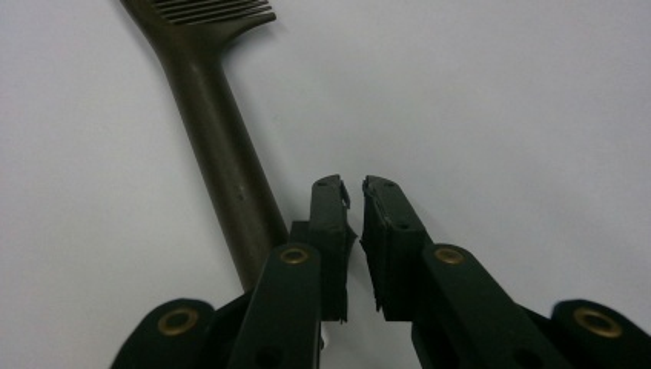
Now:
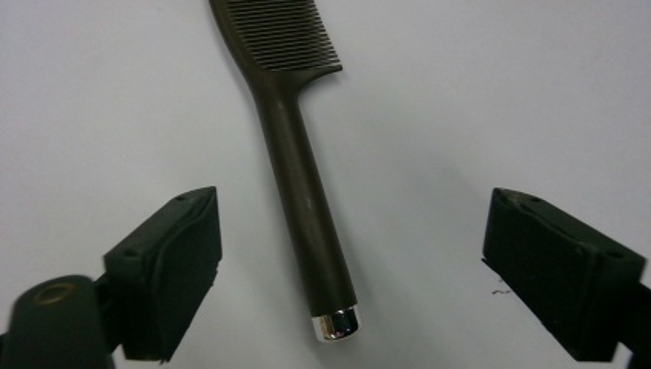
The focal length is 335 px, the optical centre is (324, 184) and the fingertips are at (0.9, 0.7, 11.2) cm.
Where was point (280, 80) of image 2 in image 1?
[192, 37]
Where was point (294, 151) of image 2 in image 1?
[218, 124]
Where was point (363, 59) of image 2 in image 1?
[303, 4]
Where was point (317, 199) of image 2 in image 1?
[253, 183]
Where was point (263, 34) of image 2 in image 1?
out of view
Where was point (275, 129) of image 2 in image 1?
[191, 98]
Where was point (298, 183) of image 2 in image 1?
[227, 166]
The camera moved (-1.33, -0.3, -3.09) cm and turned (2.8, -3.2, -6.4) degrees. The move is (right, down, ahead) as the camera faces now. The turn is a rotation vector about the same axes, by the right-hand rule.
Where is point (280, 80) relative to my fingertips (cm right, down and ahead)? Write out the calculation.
Same point in image 1: (192, 37)
Lens distortion: small
Corrected for the turn = (192, 37) rotated by (-2.8, 3.2, 6.4) degrees = (231, 46)
Shift in x = 231 - 280 = -49 px
Pixels from centre = 231 - 324 = -93 px
Depth = (focal length · move right - pixels from centre · move ahead) / shift = (335 · (-1.33) - (-93) · (-3.09)) / (-49) = (-445.55 - 287.37) / (-49) = -732.92 / (-49) = 15.0 cm
Right of the camera = (x - centre x) · depth / focal length = (280 - 324) · 15.0 / 335 = -2.0 cm
Down from the camera = (y - centre y) · depth / focal length = (80 - 184) · 15.0 / 335 = -4.7 cm
Offset = (right, down, depth) - fingertips = (-2.0, -4.7, 15.0) - (0.9, 0.7, 11.2) = (-2.9, -5.4, 3.8) cm
Between the fingers? no
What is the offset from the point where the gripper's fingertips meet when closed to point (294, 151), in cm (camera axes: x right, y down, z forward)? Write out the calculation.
Same point in image 1: (218, 124)
Lens distortion: small
Corrected for the turn = (218, 124) rotated by (-2.8, 3.2, 6.4) degrees = (245, 131)
Shift in x = 245 - 294 = -49 px
Pixels from centre = 245 - 324 = -79 px
Depth = (focal length · move right - pixels from centre · move ahead) / shift = (335 · (-1.33) - (-79) · (-3.09)) / (-49) = (-445.55 - 244.11) / (-49) = -689.66 / (-49) = 14.1 cm
Right of the camera = (x - centre x) · depth / focal length = (294 - 324) · 14.1 / 335 = -1.3 cm
Down from the camera = (y - centre y) · depth / focal length = (151 - 184) · 14.1 / 335 = -1.4 cm
Offset = (right, down, depth) - fingertips = (-1.3, -1.4, 14.1) - (0.9, 0.7, 11.2) = (-2.2, -2.1, 2.9) cm
Between the fingers? no
